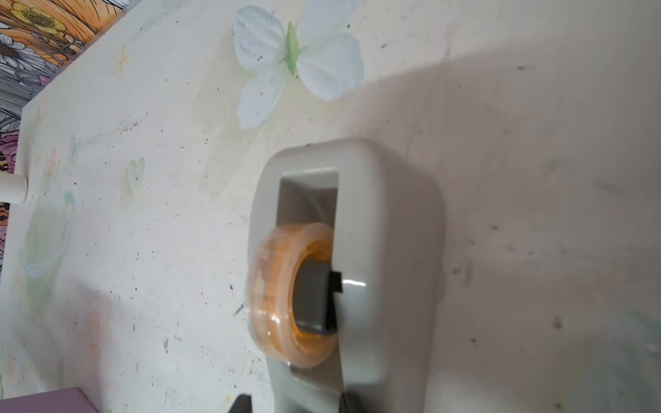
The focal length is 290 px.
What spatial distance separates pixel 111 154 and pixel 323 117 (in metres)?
0.273

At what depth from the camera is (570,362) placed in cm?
9.2

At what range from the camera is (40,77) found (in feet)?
1.836

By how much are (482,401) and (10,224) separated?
0.844 meters

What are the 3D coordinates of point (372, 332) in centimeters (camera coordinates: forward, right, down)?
(7.9, 1.1, 3.2)

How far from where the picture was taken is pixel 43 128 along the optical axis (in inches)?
18.42

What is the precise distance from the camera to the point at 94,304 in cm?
27.2

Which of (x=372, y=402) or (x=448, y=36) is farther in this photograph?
(x=448, y=36)

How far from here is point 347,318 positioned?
0.082m

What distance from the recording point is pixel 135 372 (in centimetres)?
21.4

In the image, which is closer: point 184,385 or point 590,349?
point 590,349

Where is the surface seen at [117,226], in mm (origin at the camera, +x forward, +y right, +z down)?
(268, -213, 18)

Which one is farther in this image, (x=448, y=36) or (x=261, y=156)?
(x=261, y=156)

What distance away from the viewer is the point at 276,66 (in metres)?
0.182

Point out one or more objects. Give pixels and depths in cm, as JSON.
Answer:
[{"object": "tape dispenser", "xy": [387, 237], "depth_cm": 7.9}]

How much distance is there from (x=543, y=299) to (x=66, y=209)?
1.612 ft

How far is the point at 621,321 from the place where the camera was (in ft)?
0.293

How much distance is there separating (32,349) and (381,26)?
588 millimetres
